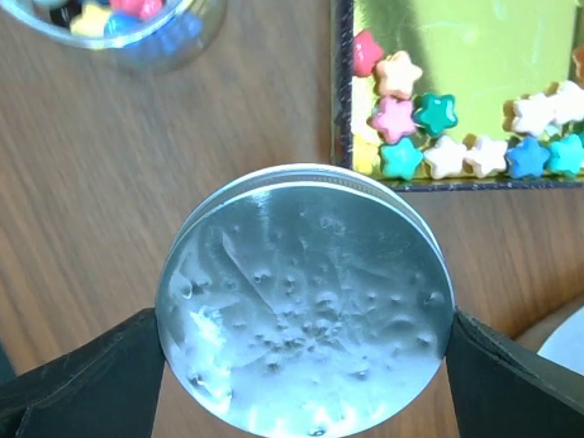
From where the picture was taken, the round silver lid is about 13 centimeters away.
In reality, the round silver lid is 8 centimeters wide.
